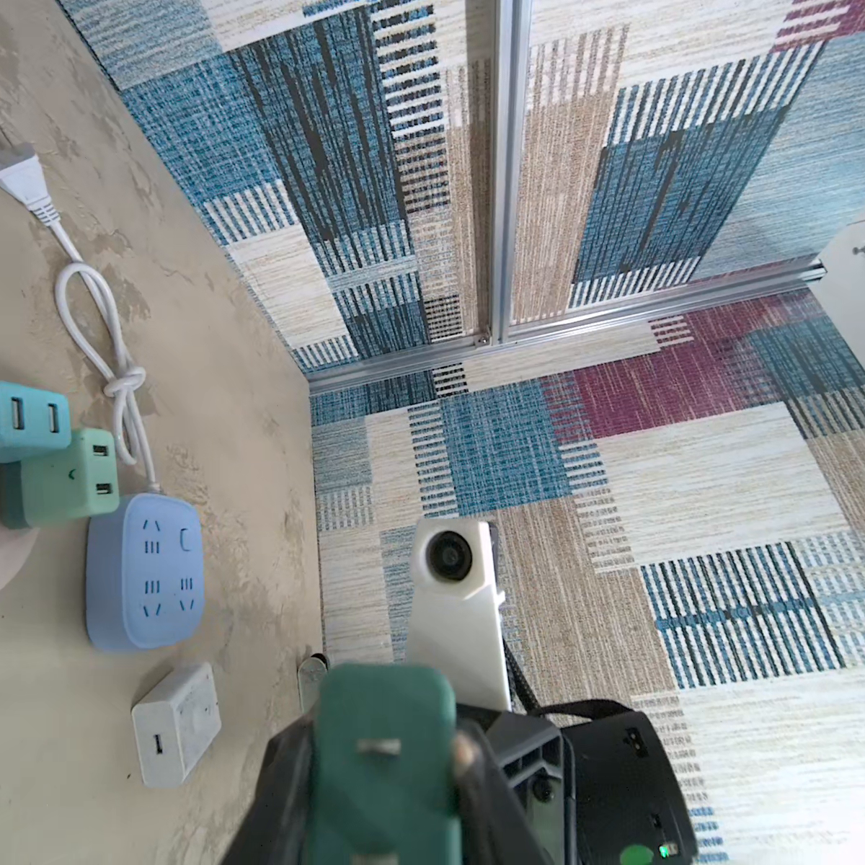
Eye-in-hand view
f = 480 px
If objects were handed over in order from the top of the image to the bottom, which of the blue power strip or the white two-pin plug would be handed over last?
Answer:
The blue power strip.
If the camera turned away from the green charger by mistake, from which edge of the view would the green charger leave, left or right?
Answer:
Left.
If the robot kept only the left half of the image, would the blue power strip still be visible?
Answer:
Yes.
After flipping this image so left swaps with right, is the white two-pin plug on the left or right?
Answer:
Right.
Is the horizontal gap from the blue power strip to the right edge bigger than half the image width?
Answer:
Yes.
